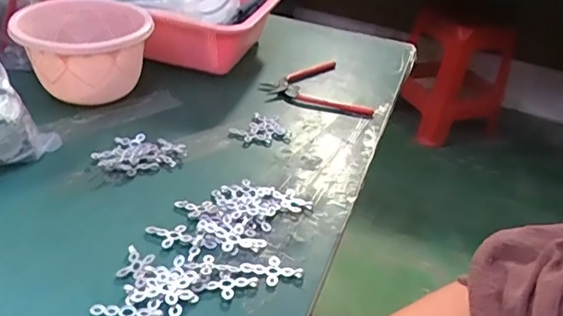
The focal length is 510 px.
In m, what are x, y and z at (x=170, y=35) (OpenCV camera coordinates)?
(-0.134, -0.149, 0.622)

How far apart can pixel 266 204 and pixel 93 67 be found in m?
0.246

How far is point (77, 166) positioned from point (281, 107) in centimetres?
24.4

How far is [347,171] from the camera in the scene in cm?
53.1

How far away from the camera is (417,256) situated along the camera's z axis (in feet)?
4.885

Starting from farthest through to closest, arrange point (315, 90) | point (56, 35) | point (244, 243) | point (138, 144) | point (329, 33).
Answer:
point (329, 33) > point (315, 90) > point (56, 35) > point (138, 144) > point (244, 243)

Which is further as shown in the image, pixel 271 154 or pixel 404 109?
pixel 404 109

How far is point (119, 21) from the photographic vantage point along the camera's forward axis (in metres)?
0.625

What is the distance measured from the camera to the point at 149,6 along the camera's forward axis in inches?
24.36

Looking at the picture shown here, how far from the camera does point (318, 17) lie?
2188mm

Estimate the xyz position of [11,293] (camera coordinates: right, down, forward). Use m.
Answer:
(-0.201, 0.101, 0.381)

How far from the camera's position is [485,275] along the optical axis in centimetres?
29.9

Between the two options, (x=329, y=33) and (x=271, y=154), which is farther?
(x=329, y=33)

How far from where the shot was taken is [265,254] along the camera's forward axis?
420mm

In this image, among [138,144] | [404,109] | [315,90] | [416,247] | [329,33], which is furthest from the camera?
[404,109]

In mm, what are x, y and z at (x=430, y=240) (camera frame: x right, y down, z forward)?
(444, 246, 1515)

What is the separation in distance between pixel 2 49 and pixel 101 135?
0.762 feet

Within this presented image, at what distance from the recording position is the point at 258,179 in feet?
1.655

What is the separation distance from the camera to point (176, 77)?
654 millimetres

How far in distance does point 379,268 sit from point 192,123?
1015 millimetres

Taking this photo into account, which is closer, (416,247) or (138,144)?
(138,144)

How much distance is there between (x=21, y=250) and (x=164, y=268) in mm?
127

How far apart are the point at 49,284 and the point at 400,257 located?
1.233 m
